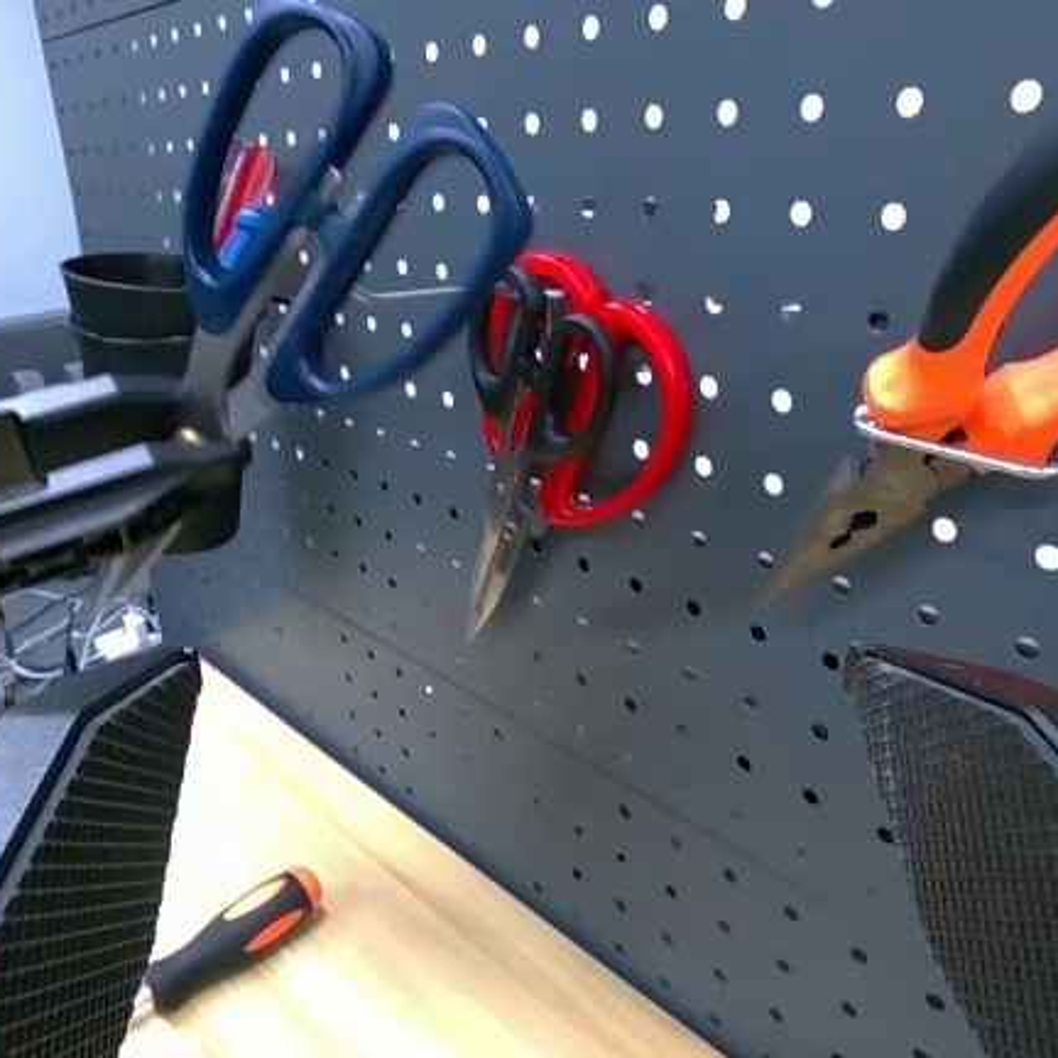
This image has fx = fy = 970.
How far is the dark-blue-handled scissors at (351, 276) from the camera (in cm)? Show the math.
Actual span ≈ 6.8 cm
Edges: (199, 146), (435, 348)
Span in the image = √((435 − 199)² + (348 − 146)²) = 311 px
Depth = focal length × actual span / span in the image = 970 × 6.8 / 311 = 21.2 cm
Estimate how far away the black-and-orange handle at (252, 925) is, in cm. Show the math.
Actual span ≈ 8.5 cm
Edges: (151, 993), (318, 882)
Span in the image = √((318 − 151)² + (993 − 882)²) = 201 px
Depth = focal length × actual span / span in the image = 970 × 8.5 / 201 = 41.0 cm
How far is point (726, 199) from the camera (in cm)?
24.6
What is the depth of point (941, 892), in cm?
8.9
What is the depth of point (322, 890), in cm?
45.5
